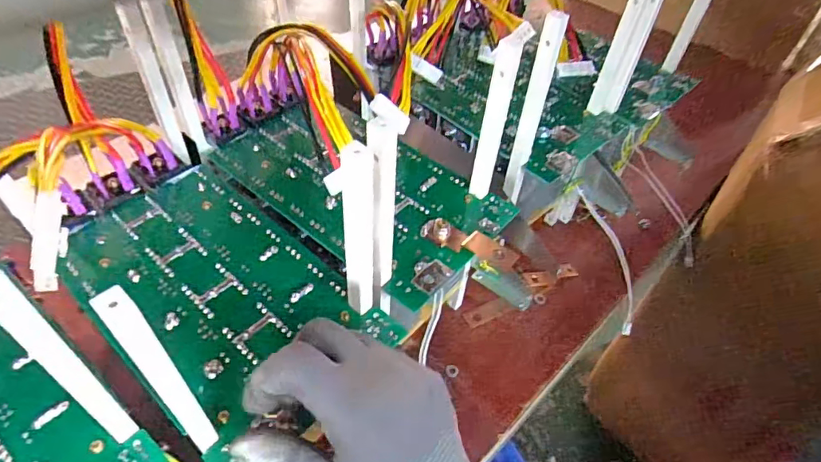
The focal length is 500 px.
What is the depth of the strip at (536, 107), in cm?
40.2
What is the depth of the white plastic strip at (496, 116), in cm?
35.8
